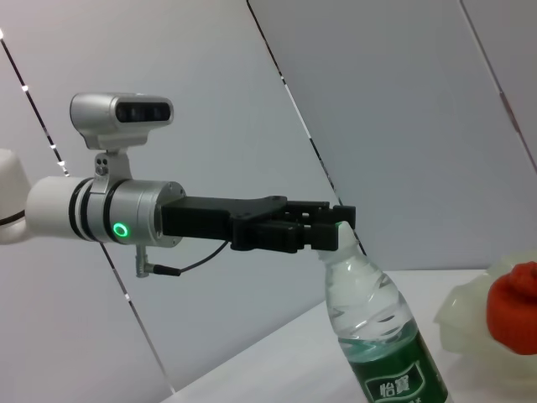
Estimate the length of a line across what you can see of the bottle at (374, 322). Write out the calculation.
Actual size ≈ 5.9 cm
Edge pixels: (338, 339), (408, 307)
Size in the image = √((408 - 338)² + (339 - 307)²) = 77 px
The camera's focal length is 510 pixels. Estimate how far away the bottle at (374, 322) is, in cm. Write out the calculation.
Distance = focal length · actual size / size in the image = 510 · 5.9 / 77 = 39.1 cm
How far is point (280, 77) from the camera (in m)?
0.92
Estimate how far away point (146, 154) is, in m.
0.82
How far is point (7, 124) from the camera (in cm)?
75.0
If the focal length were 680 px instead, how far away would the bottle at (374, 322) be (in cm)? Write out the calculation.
Distance = focal length · actual size / size in the image = 680 · 5.9 / 77 = 52.1 cm
